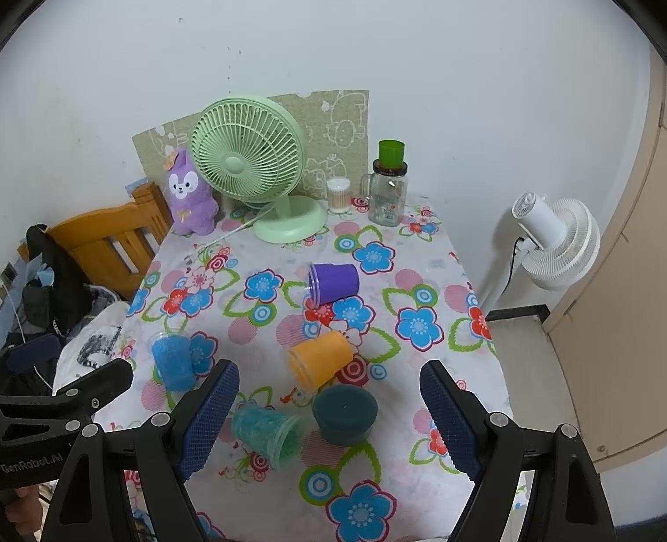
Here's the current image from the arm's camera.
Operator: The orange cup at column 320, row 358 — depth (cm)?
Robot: About 32.9 centimeters.
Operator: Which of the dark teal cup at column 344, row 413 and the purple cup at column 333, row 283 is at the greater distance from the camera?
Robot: the purple cup
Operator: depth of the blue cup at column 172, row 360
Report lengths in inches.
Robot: It's about 13.3 inches away.
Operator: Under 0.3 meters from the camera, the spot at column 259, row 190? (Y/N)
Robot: N
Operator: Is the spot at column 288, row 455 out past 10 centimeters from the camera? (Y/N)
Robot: Y
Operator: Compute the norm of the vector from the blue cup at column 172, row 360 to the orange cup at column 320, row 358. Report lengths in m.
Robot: Straight line: 0.225 meters.
